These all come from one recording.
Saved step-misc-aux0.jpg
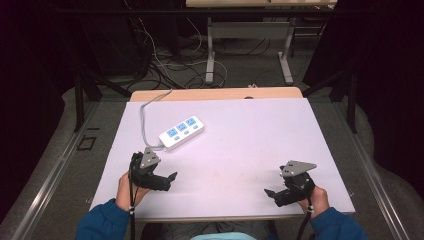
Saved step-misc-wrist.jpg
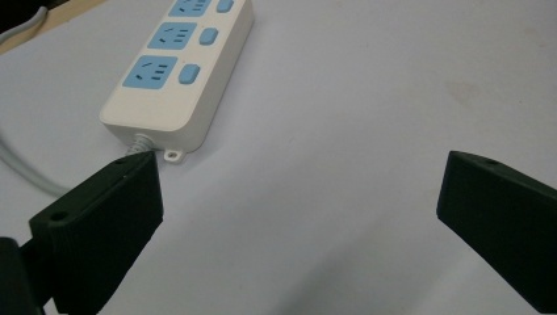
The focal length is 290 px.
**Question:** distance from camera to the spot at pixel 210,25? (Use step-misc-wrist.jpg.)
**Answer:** 0.235 m

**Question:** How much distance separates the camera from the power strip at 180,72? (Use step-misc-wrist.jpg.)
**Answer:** 0.206 m

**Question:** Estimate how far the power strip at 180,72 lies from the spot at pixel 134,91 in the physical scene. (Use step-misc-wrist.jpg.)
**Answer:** 0.036 m

